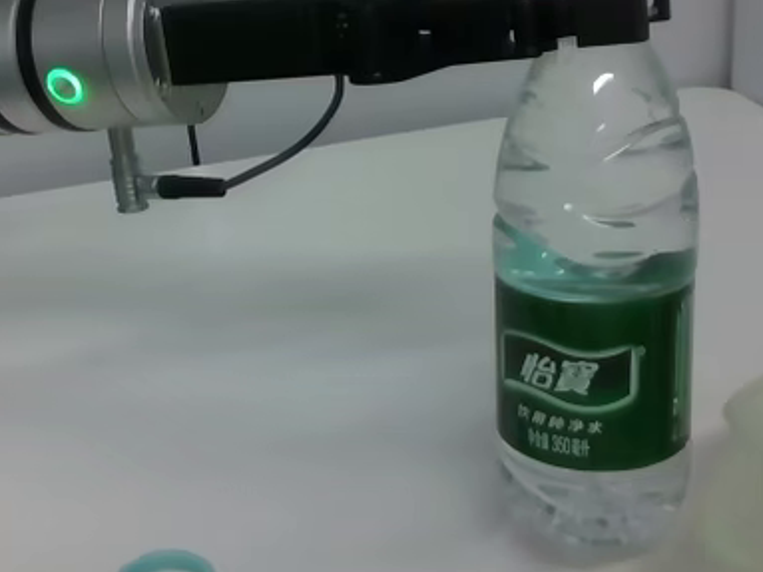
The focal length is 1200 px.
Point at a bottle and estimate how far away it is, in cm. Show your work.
Location: (594, 184)
Opposite edges: (497, 301), (692, 301)
Size in the image = 692 − 497 = 195 px
Physical size ≈ 5.5 cm
Depth = focal length × physical size ÷ size in the image = 1200 × 5.5 ÷ 195 = 33.8 cm
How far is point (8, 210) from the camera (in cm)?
70.6
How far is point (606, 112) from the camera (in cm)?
32.9
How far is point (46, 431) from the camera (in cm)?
49.1
